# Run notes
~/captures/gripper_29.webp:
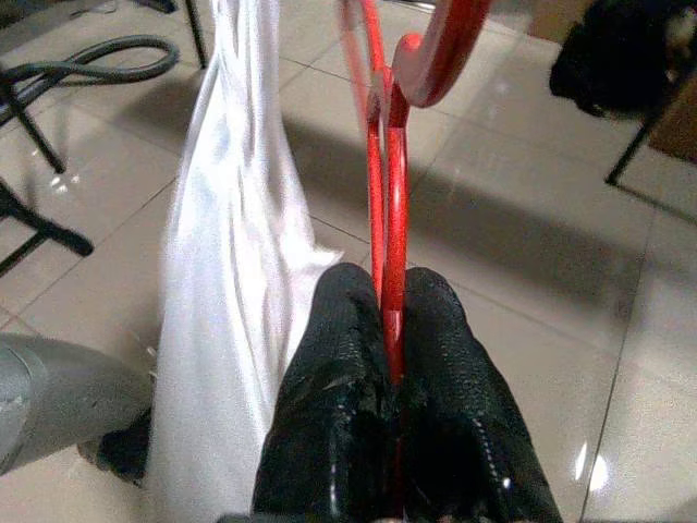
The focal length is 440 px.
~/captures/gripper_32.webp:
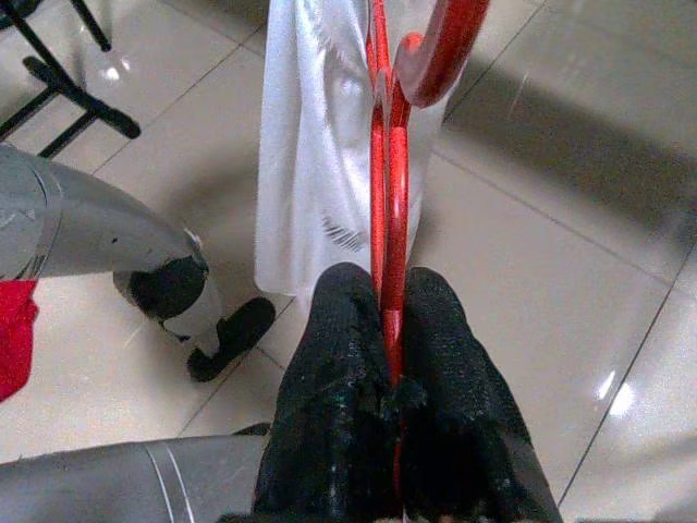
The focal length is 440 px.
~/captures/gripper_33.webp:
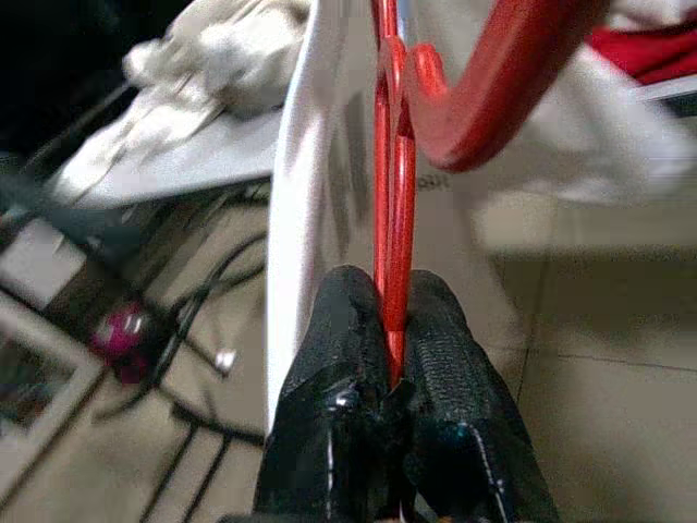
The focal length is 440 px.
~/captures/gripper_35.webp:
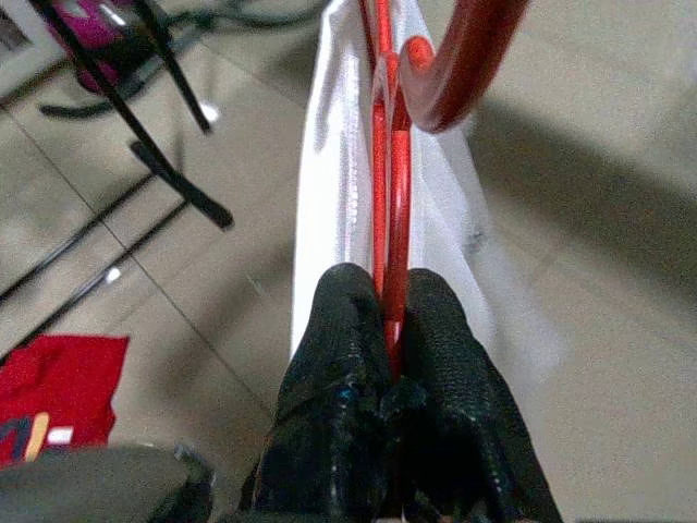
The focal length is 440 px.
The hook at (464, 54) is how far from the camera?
4.9 cm.

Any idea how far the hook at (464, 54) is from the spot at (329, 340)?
4.2 cm.

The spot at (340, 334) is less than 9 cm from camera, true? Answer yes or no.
Yes.

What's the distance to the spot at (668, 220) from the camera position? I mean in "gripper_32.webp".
87.8 cm.

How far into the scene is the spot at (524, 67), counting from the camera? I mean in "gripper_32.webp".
104.0 cm.

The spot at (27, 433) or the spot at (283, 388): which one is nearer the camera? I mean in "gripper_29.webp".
The spot at (283, 388).

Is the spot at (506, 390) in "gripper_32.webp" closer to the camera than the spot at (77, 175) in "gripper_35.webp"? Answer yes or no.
Yes.

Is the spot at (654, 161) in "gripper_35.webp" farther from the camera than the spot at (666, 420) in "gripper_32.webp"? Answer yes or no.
Yes.

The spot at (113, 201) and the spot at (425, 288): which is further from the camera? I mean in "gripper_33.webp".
The spot at (113, 201).

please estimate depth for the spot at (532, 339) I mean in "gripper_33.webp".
97.8 cm.

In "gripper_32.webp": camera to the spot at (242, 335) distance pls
77.4 cm.

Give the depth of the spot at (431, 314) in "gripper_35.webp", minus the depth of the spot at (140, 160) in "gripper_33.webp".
-63.7 cm.

